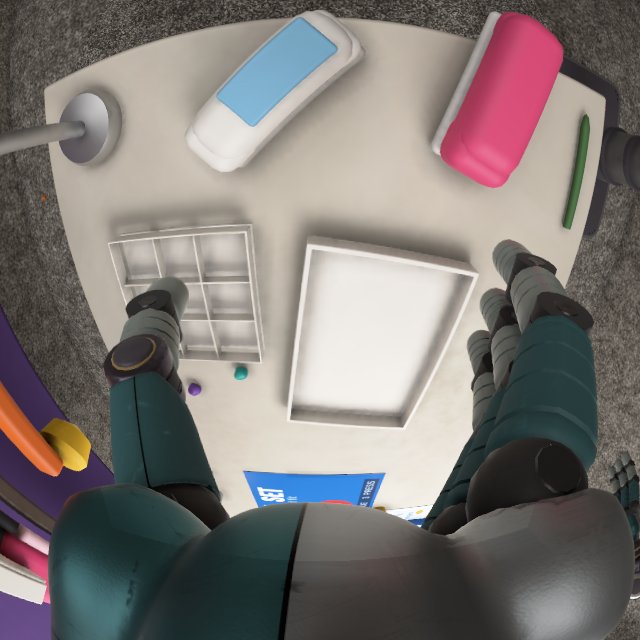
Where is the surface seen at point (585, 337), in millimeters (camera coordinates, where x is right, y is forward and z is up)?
(95, 81, -6)

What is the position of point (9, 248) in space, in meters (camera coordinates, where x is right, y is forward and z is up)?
(-1.539, 0.932, 0.354)

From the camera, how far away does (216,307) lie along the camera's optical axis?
0.492 meters

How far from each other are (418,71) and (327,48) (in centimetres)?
15.3

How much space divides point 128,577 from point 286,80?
13.63 inches

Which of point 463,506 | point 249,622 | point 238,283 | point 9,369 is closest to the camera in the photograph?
point 249,622

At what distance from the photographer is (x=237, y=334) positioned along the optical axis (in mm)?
523

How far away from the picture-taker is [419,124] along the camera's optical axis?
1.095 feet

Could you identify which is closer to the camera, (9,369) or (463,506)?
(463,506)

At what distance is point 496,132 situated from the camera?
0.251 meters

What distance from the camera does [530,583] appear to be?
1.01 inches

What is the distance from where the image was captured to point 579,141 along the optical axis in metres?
0.304

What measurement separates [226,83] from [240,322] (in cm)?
36.8

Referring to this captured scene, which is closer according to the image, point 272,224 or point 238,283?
point 272,224

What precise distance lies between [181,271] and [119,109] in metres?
0.280

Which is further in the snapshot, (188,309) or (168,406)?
(188,309)

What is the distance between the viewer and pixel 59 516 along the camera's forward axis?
0.040m

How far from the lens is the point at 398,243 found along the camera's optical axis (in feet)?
1.419

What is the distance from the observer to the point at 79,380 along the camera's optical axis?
152.6 centimetres

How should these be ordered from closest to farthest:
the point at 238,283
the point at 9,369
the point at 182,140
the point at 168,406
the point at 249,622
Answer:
the point at 249,622
the point at 168,406
the point at 182,140
the point at 238,283
the point at 9,369

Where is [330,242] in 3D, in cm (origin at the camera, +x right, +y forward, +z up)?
(1.4, 41.1, 10.6)

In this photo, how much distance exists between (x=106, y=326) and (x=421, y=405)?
27.28 inches

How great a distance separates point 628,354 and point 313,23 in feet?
6.310
